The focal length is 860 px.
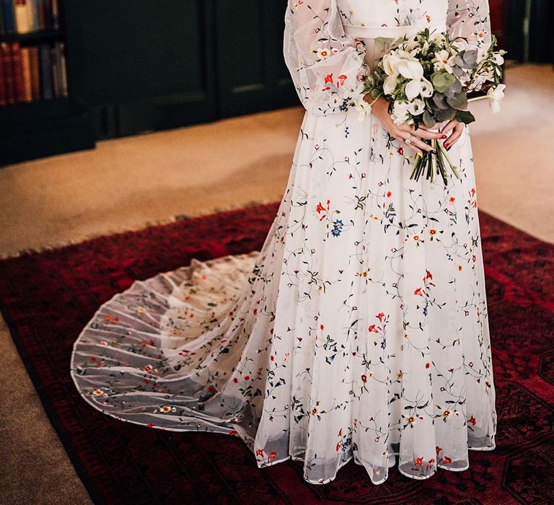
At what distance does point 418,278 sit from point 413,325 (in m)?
0.12

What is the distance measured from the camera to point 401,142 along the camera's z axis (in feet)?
7.04

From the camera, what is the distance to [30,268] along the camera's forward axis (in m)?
3.71

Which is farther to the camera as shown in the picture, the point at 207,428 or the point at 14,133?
the point at 14,133

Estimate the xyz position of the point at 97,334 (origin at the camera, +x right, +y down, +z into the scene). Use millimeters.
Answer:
(-650, 297, 3121)

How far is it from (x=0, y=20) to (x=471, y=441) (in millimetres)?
3488

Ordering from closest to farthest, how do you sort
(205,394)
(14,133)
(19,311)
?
1. (205,394)
2. (19,311)
3. (14,133)

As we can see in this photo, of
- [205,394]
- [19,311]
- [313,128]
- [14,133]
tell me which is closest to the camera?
[313,128]

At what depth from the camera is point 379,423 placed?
7.58 feet

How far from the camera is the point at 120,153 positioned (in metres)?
5.09

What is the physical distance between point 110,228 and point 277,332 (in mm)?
1962

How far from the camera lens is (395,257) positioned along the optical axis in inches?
88.0

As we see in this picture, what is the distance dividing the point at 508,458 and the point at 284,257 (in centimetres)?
86

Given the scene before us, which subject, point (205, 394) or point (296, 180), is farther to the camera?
point (205, 394)

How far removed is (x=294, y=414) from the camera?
239 centimetres

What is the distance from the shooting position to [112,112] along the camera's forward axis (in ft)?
17.3

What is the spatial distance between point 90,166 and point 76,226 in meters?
0.83

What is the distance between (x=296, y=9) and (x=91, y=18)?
316 cm

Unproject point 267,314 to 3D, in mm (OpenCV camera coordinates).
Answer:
(-27, 182, 2535)

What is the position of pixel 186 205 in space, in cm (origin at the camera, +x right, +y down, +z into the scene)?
(-46, -24, 436)

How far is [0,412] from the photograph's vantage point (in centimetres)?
272

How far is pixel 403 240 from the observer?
2.23 metres
